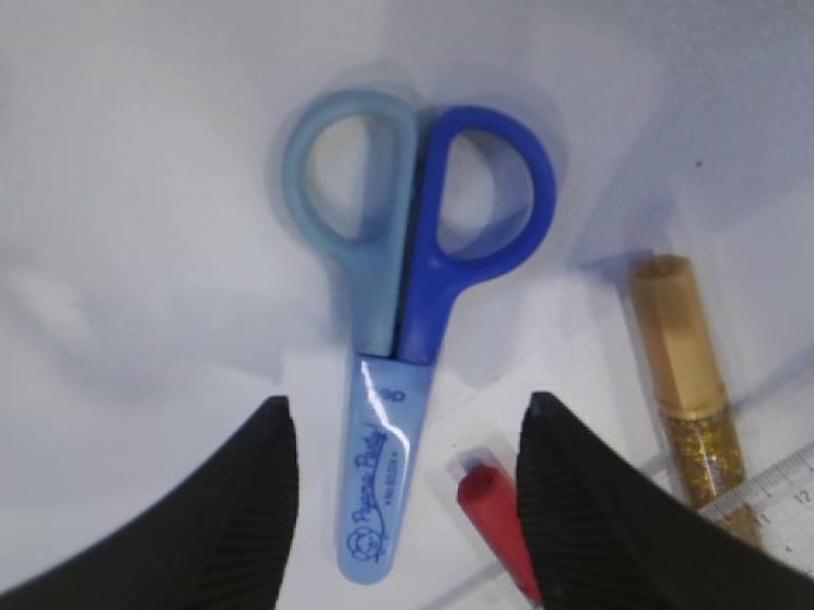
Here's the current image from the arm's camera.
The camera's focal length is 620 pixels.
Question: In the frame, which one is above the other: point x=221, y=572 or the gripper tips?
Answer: the gripper tips

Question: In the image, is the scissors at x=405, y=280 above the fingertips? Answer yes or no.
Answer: yes

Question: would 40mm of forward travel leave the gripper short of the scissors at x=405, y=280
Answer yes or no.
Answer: no

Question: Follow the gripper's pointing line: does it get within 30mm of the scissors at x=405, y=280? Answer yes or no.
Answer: yes

